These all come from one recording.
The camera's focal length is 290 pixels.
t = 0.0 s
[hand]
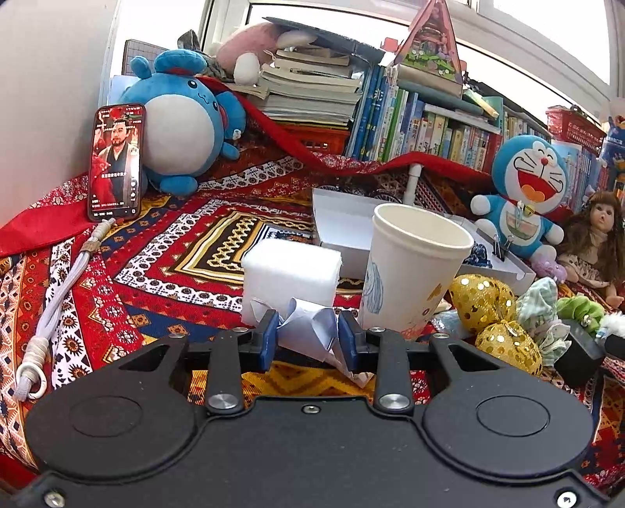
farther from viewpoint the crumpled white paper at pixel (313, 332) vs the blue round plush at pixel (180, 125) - The blue round plush.
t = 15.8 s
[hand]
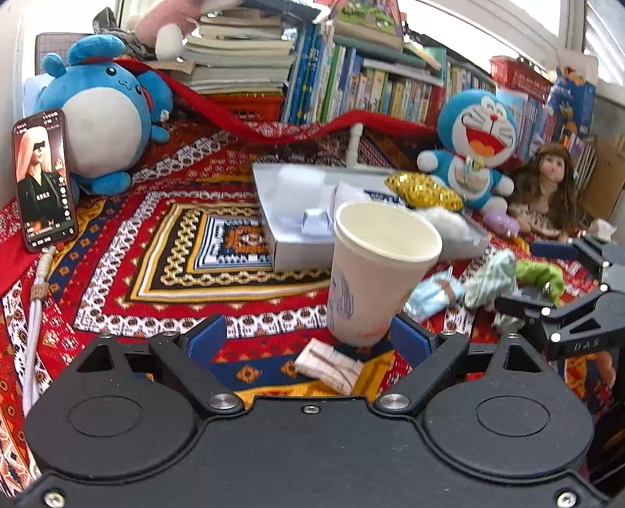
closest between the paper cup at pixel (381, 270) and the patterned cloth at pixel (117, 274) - The paper cup.
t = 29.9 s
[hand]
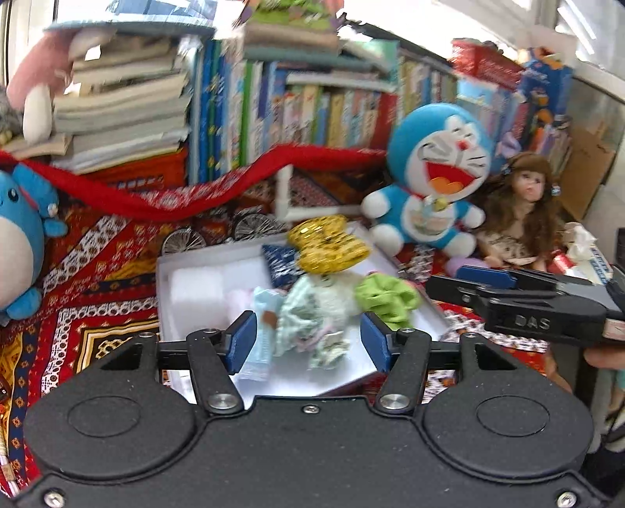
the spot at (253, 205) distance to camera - 470 millimeters.
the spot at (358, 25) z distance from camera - 431 millimeters.
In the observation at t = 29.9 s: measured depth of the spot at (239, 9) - 355 millimeters.
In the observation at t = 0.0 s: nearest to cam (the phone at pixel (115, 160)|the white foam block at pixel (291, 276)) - The white foam block.
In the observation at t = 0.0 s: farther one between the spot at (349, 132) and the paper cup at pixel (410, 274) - The spot at (349, 132).
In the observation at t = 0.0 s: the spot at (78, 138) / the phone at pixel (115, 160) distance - 79 millimeters.
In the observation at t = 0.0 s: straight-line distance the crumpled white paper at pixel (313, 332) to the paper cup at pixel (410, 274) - 82 millimeters.
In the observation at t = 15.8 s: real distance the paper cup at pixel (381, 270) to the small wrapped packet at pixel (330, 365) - 76 millimeters.
